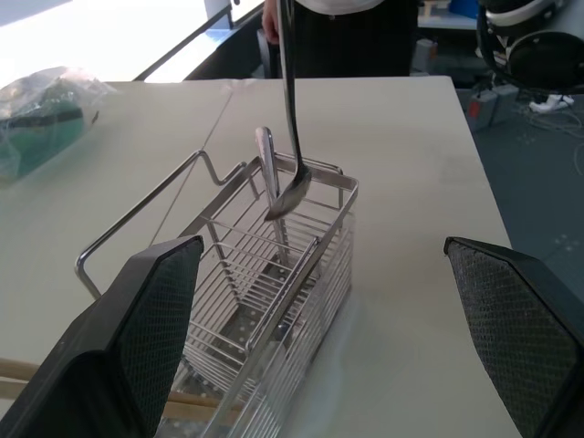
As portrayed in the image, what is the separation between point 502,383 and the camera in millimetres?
76

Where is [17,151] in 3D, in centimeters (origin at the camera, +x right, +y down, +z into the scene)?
(-38.1, -9.7, 49.6)

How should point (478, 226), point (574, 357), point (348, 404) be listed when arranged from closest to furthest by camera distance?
1. point (574, 357)
2. point (348, 404)
3. point (478, 226)

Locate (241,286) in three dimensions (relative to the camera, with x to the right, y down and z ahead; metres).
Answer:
(-0.045, 0.059, 0.324)

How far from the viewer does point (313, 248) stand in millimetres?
203

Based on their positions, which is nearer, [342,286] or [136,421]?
[136,421]

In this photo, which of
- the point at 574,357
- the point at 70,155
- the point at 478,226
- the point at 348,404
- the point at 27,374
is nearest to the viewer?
the point at 574,357

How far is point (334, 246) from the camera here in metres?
0.246

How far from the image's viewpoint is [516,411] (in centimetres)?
7.1

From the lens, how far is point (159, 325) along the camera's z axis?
0.071 m

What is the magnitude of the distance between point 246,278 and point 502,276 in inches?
11.03

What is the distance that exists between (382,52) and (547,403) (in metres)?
0.906

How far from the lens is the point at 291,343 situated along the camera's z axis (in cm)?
23.4

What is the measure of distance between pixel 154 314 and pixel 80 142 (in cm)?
62.1

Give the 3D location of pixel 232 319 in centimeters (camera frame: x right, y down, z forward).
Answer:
(-5.2, 8.7, 31.5)

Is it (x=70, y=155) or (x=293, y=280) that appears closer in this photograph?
(x=293, y=280)

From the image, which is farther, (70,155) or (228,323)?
(70,155)

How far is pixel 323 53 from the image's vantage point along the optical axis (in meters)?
0.846

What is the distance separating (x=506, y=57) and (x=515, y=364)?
0.334 metres

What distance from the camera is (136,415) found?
64 mm

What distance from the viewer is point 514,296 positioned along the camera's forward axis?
7.2cm

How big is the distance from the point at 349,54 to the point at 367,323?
0.721 meters

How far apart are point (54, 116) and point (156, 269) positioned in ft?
1.950
